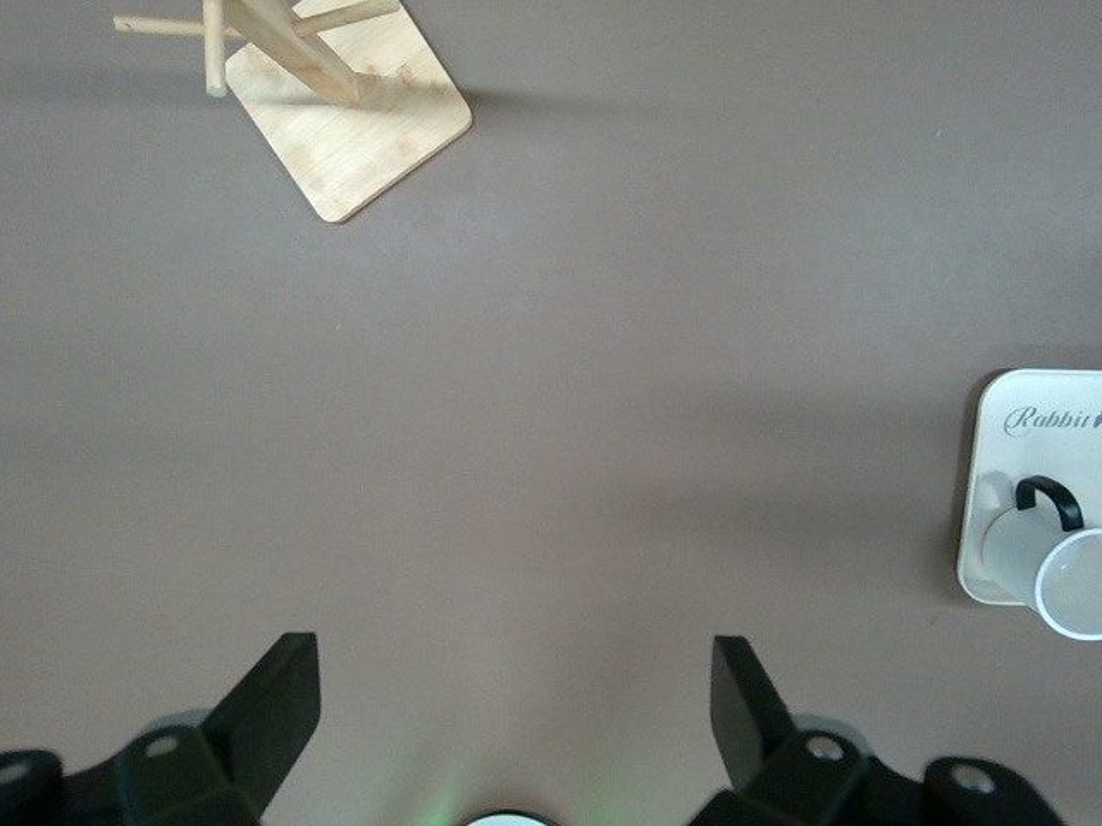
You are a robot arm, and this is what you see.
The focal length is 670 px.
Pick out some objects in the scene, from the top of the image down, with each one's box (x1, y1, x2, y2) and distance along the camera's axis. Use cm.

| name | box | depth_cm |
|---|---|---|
| wooden mug rack | [114, 0, 472, 222] | 55.9 |
| white tray | [957, 370, 1102, 606] | 59.5 |
| white mug | [981, 477, 1102, 640] | 53.4 |

